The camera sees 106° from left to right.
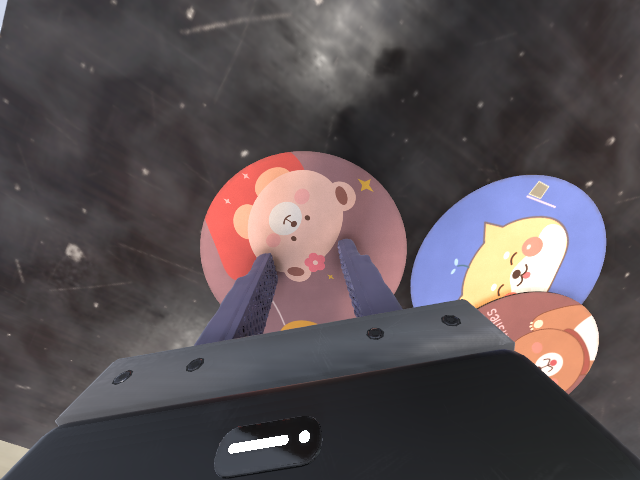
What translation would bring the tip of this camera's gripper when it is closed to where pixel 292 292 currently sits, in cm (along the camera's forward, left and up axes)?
(1.0, 1.3, -2.7)

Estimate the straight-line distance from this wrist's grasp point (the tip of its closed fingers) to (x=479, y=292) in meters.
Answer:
0.147

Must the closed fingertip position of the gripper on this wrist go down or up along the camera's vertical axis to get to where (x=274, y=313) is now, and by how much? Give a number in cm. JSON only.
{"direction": "down", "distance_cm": 4.5}

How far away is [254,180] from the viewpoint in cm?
16.7

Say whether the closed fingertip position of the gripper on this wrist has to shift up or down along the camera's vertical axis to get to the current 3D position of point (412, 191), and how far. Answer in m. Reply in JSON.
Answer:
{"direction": "up", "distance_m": 0.051}

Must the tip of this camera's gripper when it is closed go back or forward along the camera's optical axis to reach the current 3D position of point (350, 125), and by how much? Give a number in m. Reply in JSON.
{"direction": "back", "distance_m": 0.024}

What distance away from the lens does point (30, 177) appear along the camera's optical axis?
16.3 centimetres

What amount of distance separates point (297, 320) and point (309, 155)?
13.3 centimetres

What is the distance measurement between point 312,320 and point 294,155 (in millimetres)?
133

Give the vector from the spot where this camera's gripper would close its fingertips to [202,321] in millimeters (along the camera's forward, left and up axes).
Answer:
(18, 89, -53)

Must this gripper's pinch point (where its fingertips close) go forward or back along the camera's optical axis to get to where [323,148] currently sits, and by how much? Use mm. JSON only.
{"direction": "back", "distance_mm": 21}

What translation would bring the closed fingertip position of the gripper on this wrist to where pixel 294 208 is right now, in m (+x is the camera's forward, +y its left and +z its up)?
(-0.011, 0.009, 0.039)

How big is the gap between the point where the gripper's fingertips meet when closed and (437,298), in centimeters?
11.5

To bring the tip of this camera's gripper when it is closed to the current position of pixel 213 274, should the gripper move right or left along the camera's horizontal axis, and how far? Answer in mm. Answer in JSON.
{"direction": "left", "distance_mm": 74}

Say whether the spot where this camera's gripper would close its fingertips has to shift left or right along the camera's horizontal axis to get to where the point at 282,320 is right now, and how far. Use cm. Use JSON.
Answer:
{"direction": "left", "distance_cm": 2.2}

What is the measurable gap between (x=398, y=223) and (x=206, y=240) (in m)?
0.144

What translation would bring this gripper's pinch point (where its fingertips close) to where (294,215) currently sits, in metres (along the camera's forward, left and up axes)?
(-0.009, 0.009, 0.034)

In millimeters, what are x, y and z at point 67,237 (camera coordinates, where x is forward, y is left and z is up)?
(177, 186, 2)

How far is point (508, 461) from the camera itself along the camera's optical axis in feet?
0.115

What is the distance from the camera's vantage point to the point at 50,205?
169 millimetres
